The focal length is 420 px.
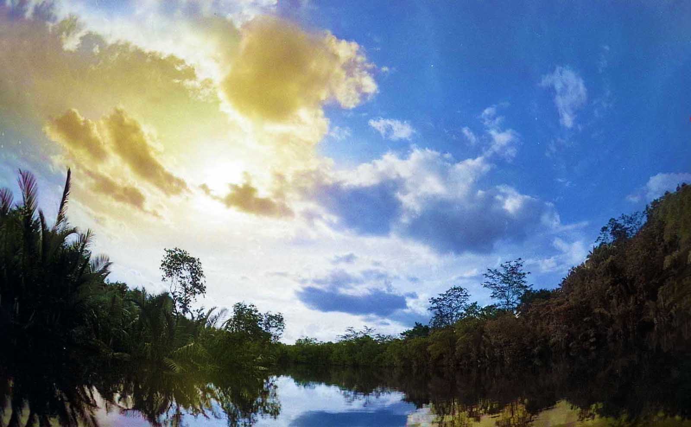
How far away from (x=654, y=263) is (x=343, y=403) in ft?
51.5

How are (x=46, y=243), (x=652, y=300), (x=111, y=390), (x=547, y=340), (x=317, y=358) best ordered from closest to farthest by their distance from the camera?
(x=111, y=390)
(x=46, y=243)
(x=652, y=300)
(x=547, y=340)
(x=317, y=358)

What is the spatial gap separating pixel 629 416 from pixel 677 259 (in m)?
12.6

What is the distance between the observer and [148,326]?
17469 millimetres

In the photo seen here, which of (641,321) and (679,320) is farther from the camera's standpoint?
(641,321)

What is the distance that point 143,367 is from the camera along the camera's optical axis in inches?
655

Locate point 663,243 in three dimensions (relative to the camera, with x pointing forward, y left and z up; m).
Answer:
(17.14, -13.11, -1.24)

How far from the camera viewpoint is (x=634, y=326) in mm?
18688

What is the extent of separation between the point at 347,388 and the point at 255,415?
9310 mm

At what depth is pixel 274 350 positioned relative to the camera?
1677 inches

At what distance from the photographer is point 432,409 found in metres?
8.10

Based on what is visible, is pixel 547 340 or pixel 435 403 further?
pixel 547 340

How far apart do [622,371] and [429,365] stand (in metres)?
24.1

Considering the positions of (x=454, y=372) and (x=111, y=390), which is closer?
(x=111, y=390)

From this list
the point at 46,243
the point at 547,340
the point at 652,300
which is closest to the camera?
the point at 46,243

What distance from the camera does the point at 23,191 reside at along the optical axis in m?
12.5

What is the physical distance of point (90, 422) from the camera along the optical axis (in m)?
5.03

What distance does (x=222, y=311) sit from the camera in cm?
1980

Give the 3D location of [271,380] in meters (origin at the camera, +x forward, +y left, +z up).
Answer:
(18.67, 3.33, -7.49)

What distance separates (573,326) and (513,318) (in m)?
4.21

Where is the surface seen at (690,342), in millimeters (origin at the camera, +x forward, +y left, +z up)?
(12812, -10624, -3972)

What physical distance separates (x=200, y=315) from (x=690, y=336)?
62.4 feet

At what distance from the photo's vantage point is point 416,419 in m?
7.01
